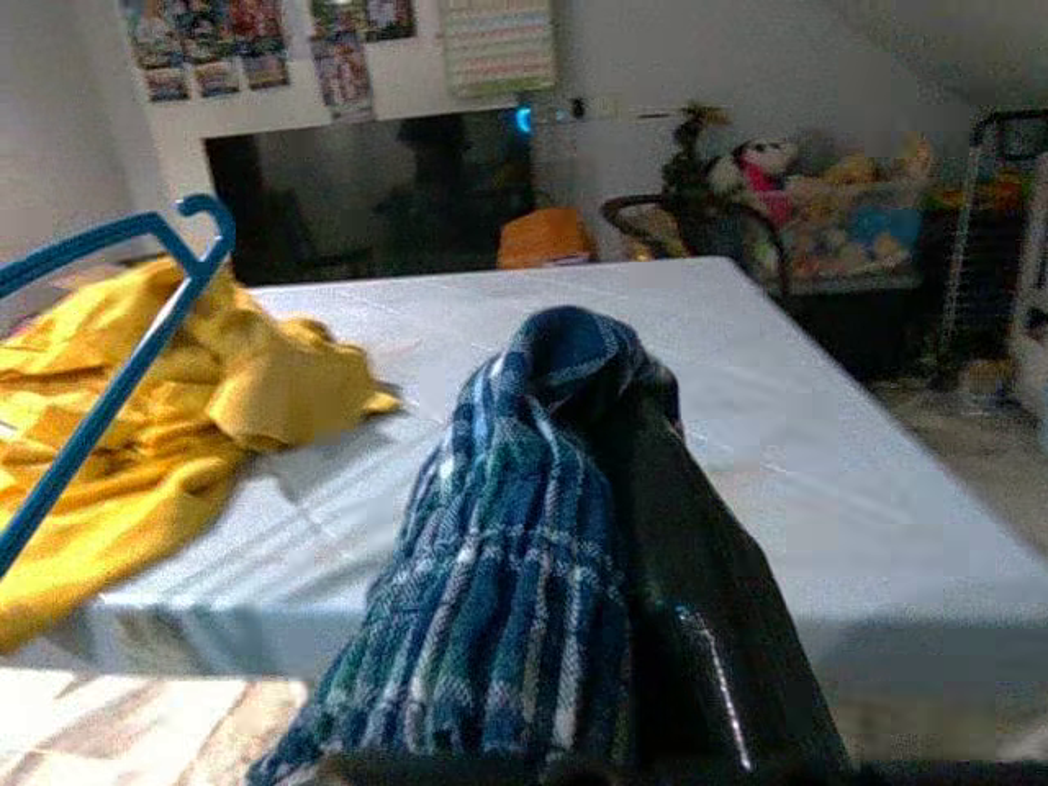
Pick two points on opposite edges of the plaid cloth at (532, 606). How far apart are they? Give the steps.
Actual size ~ 2.8 cm
Endpoints: (401, 533), (630, 661)
Size in the image = sqrt((630 - 401)**2 + (661 - 533)**2) = 262 px
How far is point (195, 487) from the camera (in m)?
0.353
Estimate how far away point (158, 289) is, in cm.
42.1
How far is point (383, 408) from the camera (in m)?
0.438
